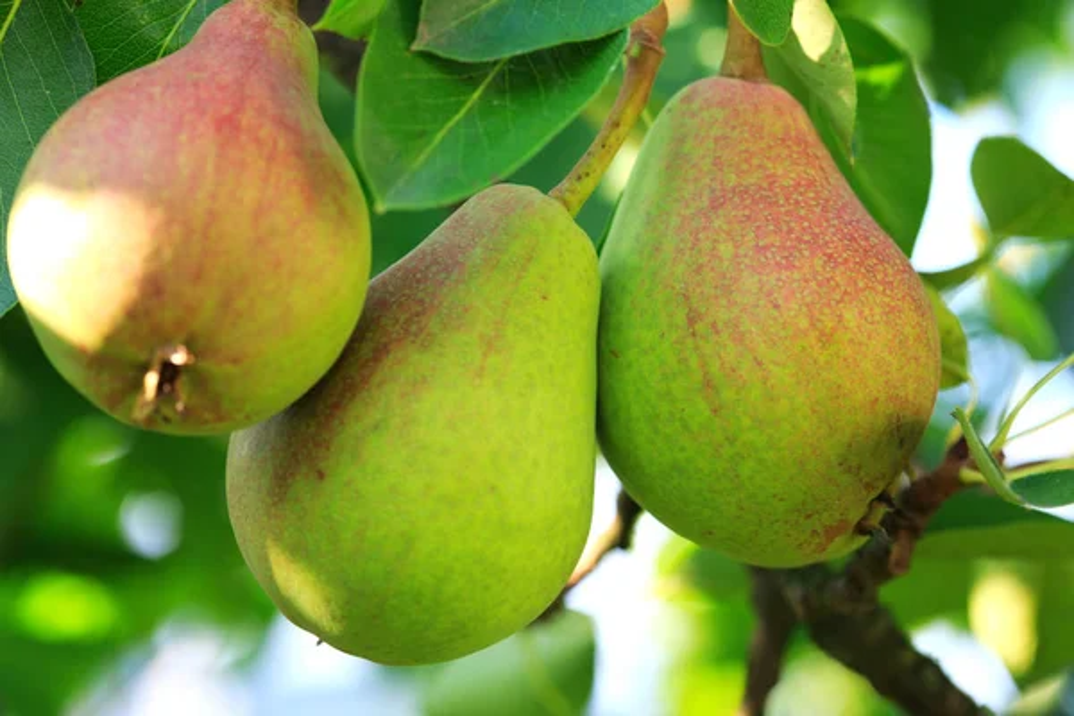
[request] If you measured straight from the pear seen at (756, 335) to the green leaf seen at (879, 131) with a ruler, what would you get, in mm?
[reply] About 123 mm
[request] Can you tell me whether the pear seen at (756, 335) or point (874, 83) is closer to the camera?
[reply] The pear seen at (756, 335)
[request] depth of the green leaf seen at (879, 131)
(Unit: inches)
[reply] About 19.0 in
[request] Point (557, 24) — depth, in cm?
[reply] About 37.0 cm
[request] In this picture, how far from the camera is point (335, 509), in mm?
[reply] About 361 mm
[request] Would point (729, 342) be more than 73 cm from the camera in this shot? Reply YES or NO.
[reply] NO
